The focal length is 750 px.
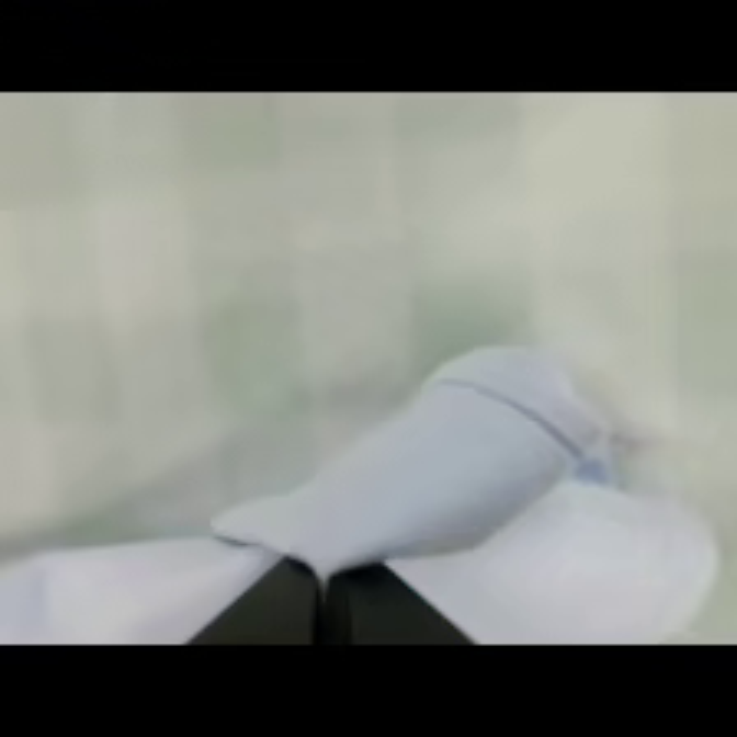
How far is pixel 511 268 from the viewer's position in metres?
0.246

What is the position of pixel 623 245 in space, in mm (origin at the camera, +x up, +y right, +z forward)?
(51, 94, 234)

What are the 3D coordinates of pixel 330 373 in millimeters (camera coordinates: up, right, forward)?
(13, 4, 276)

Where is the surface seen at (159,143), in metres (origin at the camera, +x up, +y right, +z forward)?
(0.099, -0.060, 0.281)

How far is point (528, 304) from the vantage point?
0.247 m

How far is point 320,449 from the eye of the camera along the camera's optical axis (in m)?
0.283

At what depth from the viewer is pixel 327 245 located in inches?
10.49

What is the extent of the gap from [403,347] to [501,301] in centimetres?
3.7

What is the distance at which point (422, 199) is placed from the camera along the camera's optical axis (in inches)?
9.97

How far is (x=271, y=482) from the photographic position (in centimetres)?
29.3

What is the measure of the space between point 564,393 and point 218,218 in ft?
0.452

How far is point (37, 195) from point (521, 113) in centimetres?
18.8

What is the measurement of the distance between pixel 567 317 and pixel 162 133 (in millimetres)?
160

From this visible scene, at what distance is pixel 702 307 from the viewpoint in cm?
22.9

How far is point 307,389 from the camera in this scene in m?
0.281

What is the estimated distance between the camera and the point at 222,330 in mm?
289

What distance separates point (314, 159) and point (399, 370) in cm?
7.9

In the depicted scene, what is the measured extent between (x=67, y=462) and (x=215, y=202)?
0.130 m
